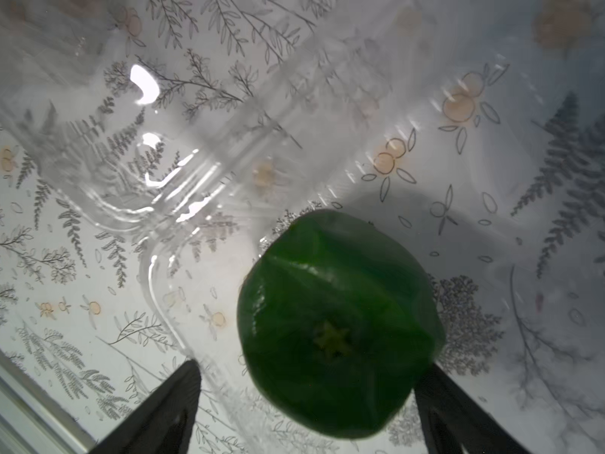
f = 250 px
depth of the spot at (x=475, y=179)
In inches, please. Number only.

4.4

which one closer to camera, the spot at (x=55, y=214) or the spot at (x=406, y=174)?

spot at (x=406, y=174)

Tell me if the spot at (x=441, y=70) is farther away than the spot at (x=85, y=299). (yes/no)

No

